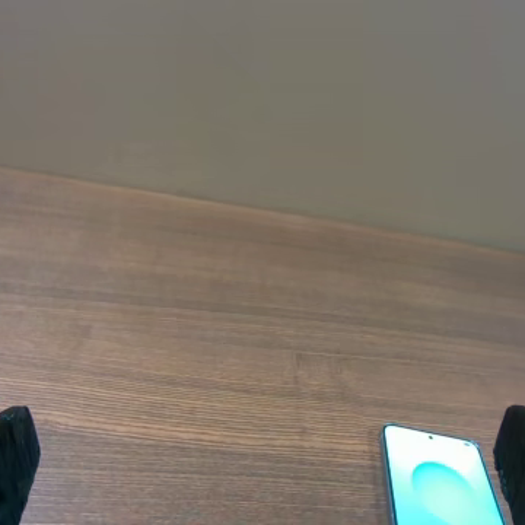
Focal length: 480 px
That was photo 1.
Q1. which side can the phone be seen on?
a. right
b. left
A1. a. right

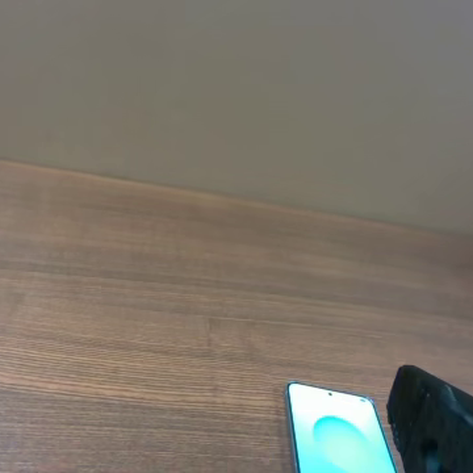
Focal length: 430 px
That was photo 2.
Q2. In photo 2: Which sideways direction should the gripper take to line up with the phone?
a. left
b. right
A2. b. right

